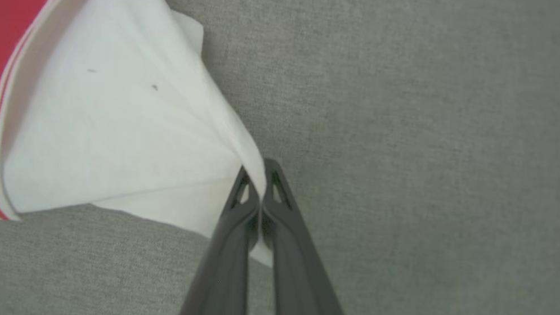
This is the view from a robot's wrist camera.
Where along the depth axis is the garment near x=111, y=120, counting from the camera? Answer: around 13.8cm
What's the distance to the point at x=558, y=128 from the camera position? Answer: around 17.4cm
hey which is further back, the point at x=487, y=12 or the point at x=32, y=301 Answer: the point at x=487, y=12
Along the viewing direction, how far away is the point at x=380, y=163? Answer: around 15.8cm
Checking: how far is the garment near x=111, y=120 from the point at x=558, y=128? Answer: around 26.4cm
